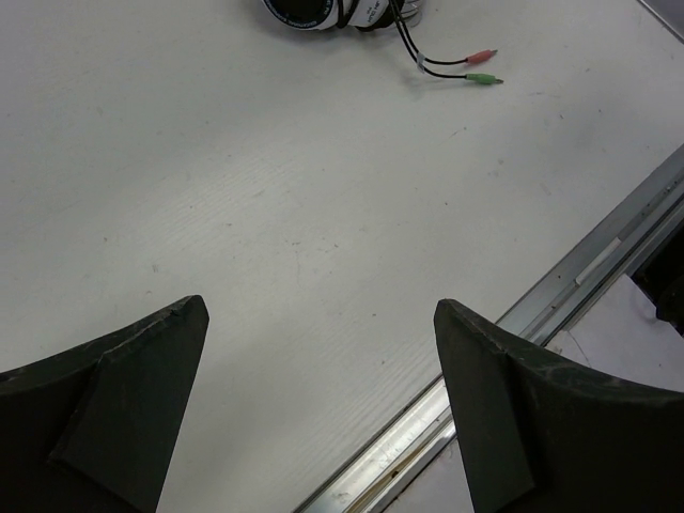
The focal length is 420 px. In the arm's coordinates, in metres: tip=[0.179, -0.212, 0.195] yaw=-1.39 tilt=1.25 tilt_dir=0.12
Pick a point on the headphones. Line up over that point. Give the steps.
Headphones: pixel (300, 18)
Where the gripper would land: (282, 366)
Error right in the image ≈ -0.004 m
Error up in the image ≈ 0.309 m
Image right, in the arm's axes = (cos(yaw), sin(yaw)) = (cos(-1.39), sin(-1.39)) = (0.180, -0.984)
Image up, in the arm's axes = (-sin(yaw), cos(yaw)) = (0.984, 0.180)
Move = error right * image right + error up * image up = -0.004 * (0.180, -0.984) + 0.309 * (0.984, 0.180) = (0.303, 0.060) m
Goal = tip + move = (0.179, -0.212) + (0.303, 0.060) = (0.482, -0.152) m
Distance to move = sqrt(0.303^2 + 0.060^2) = 0.309 m
Lined up to begin with (within 0.02 m)? 0.309 >= 0.02, so no
